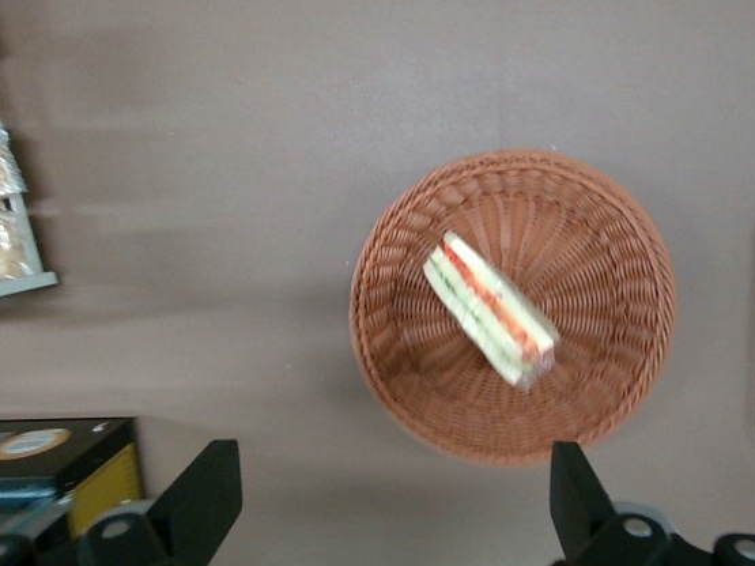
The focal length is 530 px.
- If we cropped this photo down to only its right half, would the part of the round reddish-brown basket at pixel 621,353 still be in it?
1. yes
2. no
- 1. yes
- To tow the round reddish-brown basket at pixel 621,353 further from the centre of the photo, which side of it should the rope be tied to, left or right?
1. right
2. left
- 1. right
